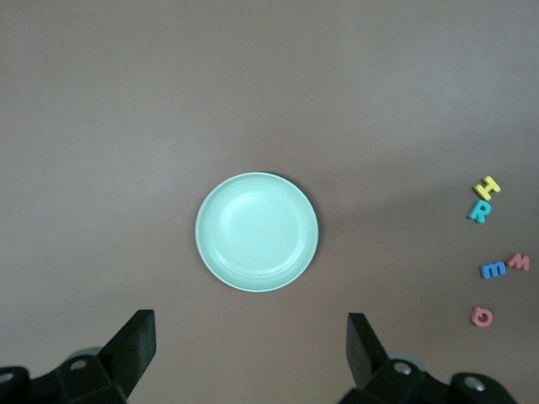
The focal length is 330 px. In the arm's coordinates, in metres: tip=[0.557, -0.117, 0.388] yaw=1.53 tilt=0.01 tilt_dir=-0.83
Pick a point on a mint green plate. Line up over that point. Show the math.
Mint green plate: pixel (257, 225)
Where the gripper would land: (267, 220)
Gap right in the picture ≈ -0.019 m
Gap up in the picture ≈ -0.008 m
Picture right, in the arm's axes = (cos(yaw), sin(yaw)) = (cos(1.53), sin(1.53)) = (0.041, 0.999)
Picture up, in the arm's axes = (-sin(yaw), cos(yaw)) = (-0.999, 0.041)
Move = gap right × picture right + gap up × picture up = -0.019 × (0.041, 0.999) + (-0.008) × (-0.999, 0.041) = (0.007, -0.019) m
Goal = tip + move = (0.557, -0.117) + (0.007, -0.019) = (0.564, -0.136) m
Length of the move = √(0.007² + (-0.019)²) = 0.02025 m
Already lined up (within 0.02 m)? 0.02025 ≥ 0.02, so no
